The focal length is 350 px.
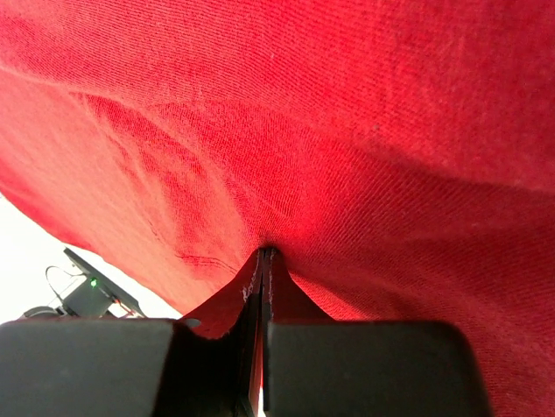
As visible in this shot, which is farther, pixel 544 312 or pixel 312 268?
pixel 312 268

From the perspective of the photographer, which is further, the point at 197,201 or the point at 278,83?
the point at 197,201

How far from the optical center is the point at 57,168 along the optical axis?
0.27 meters

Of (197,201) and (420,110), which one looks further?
(197,201)

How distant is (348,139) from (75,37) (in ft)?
0.34

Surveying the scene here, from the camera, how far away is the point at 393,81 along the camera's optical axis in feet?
0.22

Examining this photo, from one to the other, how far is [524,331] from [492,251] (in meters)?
0.03

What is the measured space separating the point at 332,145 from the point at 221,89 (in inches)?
1.41

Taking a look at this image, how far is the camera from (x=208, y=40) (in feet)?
0.29

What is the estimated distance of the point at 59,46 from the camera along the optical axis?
127mm

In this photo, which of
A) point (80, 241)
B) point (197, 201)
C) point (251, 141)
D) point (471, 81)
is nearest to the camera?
point (471, 81)

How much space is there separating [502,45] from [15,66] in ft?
0.55

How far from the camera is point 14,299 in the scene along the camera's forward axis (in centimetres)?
76.4

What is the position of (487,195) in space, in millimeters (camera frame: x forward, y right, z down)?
(73, 45, -3)

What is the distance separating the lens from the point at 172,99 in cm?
11.3

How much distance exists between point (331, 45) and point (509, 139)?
0.127 ft

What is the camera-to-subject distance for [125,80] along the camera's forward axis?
11.8 centimetres

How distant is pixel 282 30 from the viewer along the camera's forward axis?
75 mm

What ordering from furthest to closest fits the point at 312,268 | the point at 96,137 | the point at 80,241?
the point at 80,241, the point at 96,137, the point at 312,268

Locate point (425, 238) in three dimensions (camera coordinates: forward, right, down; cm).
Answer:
(9.2, 4.0, 0.8)

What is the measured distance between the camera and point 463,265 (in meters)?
0.09

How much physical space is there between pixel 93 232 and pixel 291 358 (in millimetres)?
365

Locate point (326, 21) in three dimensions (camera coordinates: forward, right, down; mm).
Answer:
(68, 10, -37)
